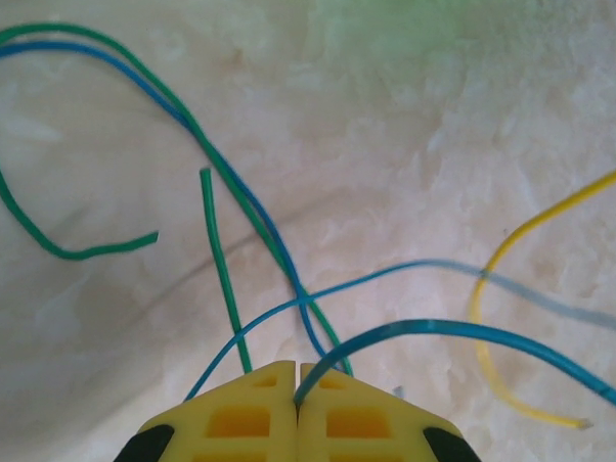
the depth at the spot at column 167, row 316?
Approximately 0.144 m.

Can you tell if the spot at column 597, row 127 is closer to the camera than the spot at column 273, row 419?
No.

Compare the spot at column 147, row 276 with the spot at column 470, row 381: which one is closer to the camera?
The spot at column 147, row 276.

